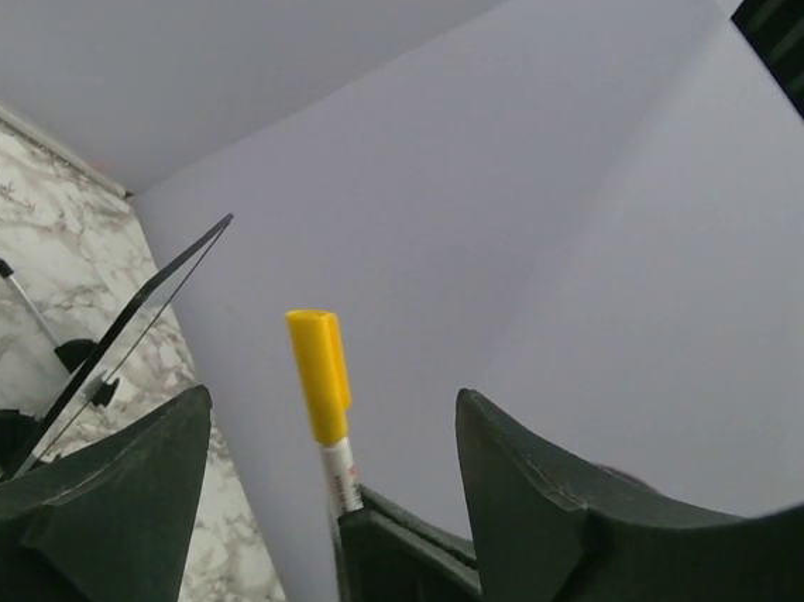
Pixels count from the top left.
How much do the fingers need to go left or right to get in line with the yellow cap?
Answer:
0.004 meters left
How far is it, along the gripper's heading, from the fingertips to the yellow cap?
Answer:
0.011 meters
